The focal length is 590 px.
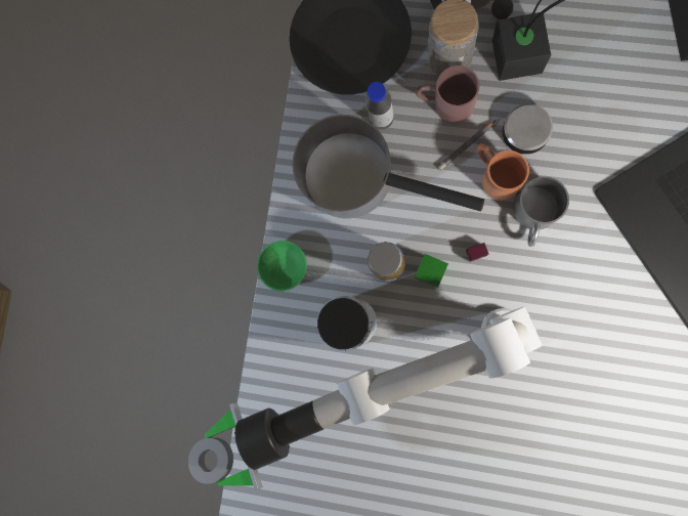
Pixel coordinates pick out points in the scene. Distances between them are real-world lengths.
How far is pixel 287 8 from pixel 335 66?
3.734 ft

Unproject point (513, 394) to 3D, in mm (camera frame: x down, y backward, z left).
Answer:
(241, -1039, -300)

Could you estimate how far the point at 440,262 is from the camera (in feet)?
3.387

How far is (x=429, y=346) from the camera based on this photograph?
3.496 ft

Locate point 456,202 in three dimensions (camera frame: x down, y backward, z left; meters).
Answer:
(-0.092, -0.970, -0.185)

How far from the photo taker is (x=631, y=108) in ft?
3.471

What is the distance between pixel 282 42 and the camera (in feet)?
6.944

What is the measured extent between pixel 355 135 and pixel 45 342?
5.140 ft

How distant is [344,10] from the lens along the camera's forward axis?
3.741ft

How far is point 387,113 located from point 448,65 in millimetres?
139

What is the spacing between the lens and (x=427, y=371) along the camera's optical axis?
806mm

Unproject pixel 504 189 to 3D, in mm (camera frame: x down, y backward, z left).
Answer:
(-114, -986, -269)

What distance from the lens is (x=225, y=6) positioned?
2157 millimetres

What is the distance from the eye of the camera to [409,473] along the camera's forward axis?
3.445ft

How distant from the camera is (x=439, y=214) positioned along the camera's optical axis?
108.5cm

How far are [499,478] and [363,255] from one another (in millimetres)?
460
